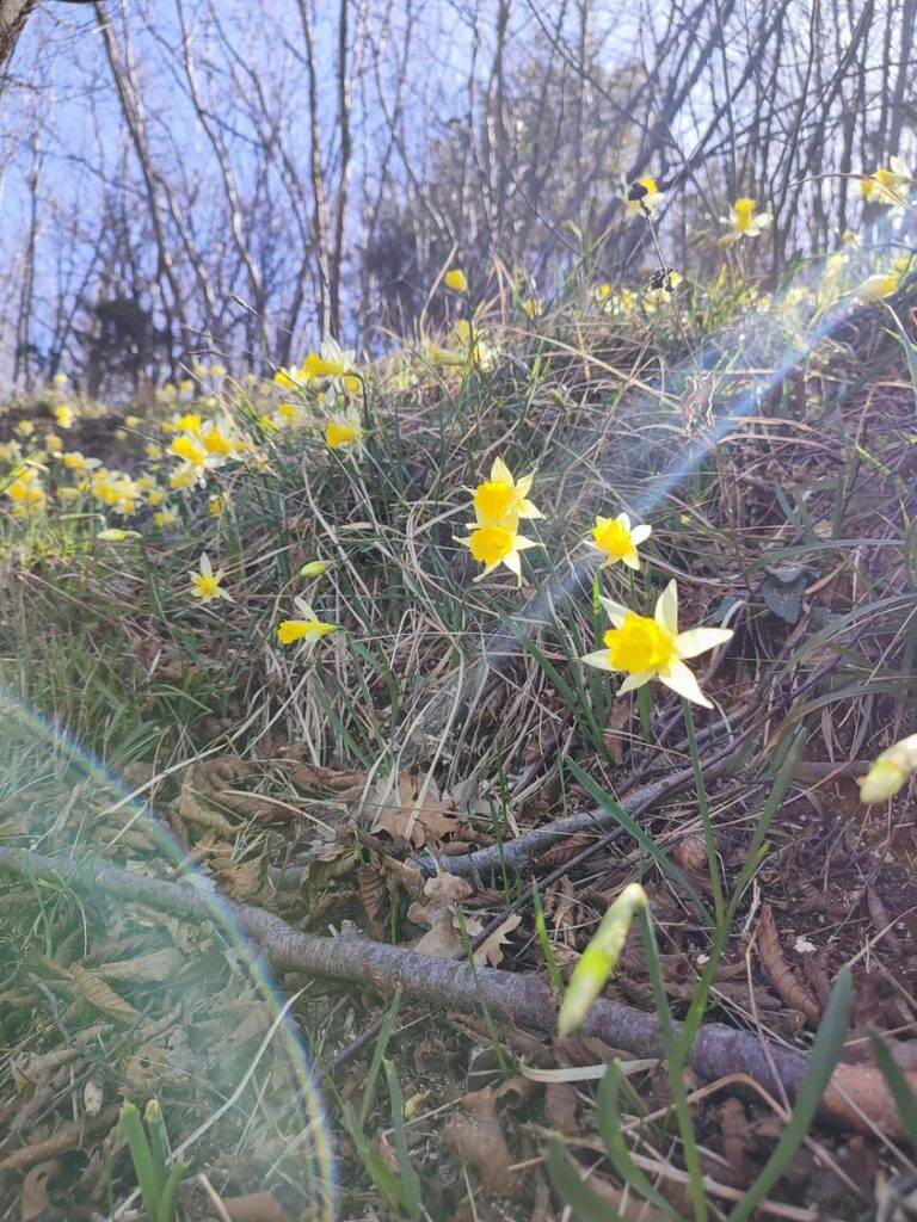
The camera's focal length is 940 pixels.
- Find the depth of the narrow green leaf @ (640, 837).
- 14.2 inches
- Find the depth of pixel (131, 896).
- 18.9 inches
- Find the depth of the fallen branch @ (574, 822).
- 17.7 inches
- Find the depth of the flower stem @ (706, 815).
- 13.7 inches
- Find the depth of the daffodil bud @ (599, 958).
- 10.1 inches
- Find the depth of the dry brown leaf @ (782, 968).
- 14.4 inches
